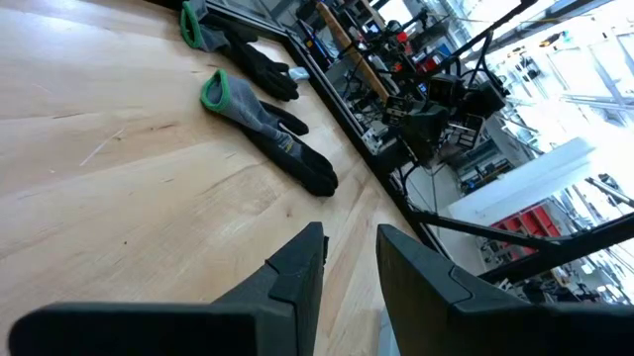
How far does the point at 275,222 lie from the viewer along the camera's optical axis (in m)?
0.34

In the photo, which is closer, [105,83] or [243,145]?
[105,83]

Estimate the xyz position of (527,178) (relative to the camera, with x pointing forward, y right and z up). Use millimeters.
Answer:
(3983, 2603, 34)

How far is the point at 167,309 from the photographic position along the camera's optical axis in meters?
0.04

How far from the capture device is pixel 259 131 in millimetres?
391

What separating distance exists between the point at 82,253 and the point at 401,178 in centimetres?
65.2

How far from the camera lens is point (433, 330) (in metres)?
0.06

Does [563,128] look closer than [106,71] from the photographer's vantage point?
No

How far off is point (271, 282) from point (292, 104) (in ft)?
1.77

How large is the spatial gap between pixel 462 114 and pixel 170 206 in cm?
50.8

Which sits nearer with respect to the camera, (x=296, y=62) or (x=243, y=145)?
(x=243, y=145)

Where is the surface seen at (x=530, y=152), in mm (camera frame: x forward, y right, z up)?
(4520, 2997, 405)

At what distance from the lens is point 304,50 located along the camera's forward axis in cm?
77.4

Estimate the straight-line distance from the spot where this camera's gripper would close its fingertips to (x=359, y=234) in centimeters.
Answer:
39.9

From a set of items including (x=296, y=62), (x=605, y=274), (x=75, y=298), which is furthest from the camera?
(x=605, y=274)

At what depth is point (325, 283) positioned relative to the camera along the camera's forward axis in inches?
14.04

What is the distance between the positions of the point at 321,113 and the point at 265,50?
0.551 ft

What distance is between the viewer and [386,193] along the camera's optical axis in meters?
0.76

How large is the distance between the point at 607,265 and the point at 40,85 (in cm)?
491.0

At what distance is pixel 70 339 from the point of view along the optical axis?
3.7 centimetres

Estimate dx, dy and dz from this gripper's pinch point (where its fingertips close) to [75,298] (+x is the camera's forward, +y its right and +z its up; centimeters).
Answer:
(5.7, -13.8, -4.2)

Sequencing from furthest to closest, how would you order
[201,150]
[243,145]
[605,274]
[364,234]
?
[605,274] → [364,234] → [243,145] → [201,150]

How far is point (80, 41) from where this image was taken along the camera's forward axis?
0.26 m

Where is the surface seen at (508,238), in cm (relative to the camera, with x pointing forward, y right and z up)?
(71.0, 42.2, -12.9)

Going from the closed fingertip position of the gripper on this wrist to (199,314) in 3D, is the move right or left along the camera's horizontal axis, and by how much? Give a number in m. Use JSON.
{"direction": "left", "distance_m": 0.023}

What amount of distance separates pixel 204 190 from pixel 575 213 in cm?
551.6

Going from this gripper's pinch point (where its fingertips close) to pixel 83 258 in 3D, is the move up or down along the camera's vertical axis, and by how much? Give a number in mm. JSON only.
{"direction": "down", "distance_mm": 25}
